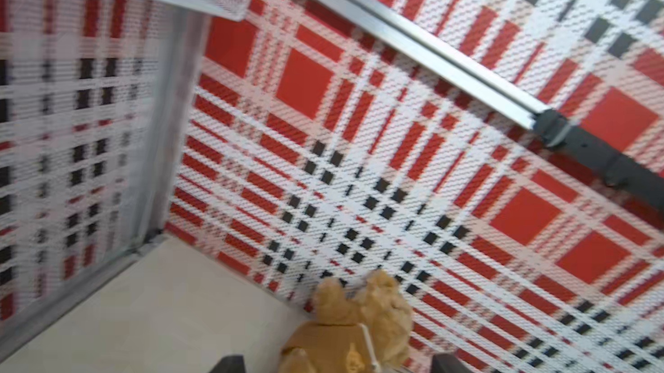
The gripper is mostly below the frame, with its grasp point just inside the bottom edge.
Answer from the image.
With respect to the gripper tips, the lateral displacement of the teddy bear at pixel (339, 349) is 1.0 cm right.
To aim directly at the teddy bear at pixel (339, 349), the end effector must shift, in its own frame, down.
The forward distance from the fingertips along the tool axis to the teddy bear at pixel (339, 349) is 22.3 cm.
